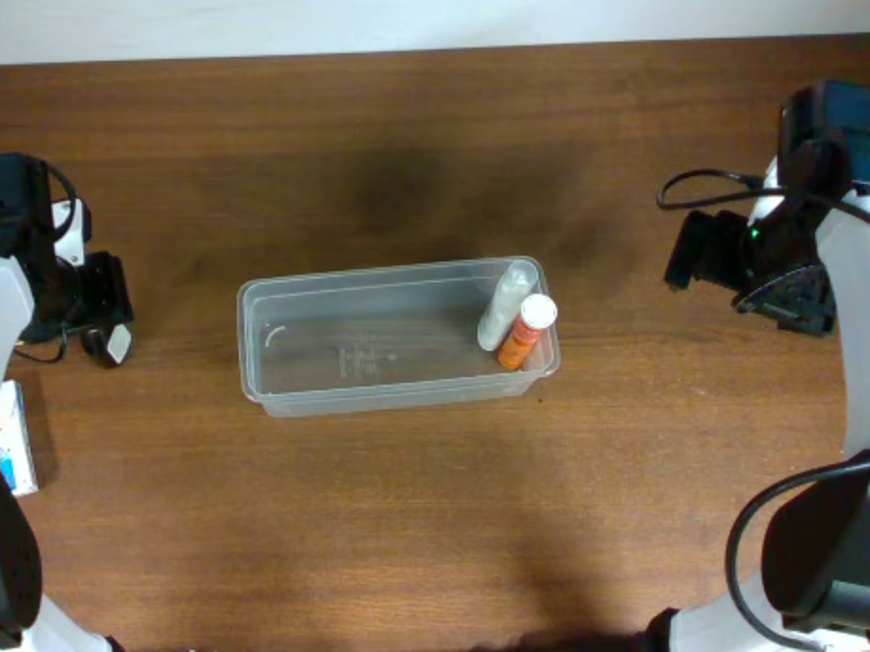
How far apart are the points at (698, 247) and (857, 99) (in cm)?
16.9
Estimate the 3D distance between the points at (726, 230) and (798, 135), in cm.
10.5
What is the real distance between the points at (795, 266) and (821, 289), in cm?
8.0
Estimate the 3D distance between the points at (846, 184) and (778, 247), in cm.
11.8
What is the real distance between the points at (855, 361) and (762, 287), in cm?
20.2
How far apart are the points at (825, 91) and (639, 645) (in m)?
0.454
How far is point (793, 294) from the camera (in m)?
0.704
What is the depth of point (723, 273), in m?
0.711
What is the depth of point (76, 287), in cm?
75.7
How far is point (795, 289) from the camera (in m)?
0.706
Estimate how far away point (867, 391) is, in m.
0.482
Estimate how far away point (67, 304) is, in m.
0.747
